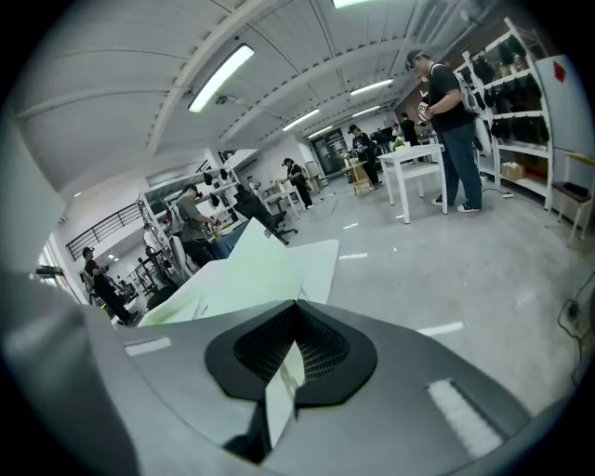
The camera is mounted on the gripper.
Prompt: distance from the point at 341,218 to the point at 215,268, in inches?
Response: ~86 in.

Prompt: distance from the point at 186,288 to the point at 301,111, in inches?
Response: ~209 in.

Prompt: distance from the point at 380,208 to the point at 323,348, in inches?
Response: ~98 in.

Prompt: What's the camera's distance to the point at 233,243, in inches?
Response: ~70 in.

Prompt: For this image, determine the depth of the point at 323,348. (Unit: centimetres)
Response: ~7 cm.

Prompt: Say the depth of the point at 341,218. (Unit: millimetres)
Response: ~2397 mm.

